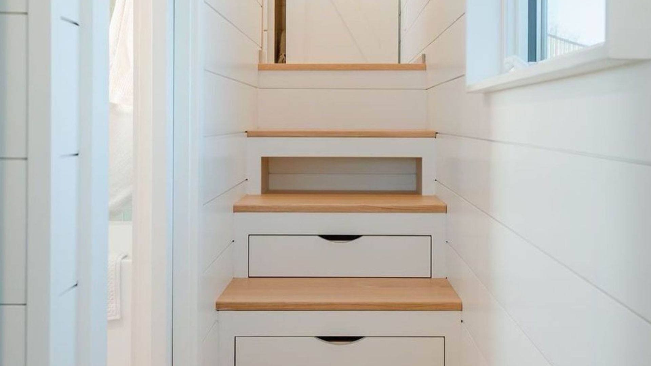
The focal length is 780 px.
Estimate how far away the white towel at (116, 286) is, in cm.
183.6
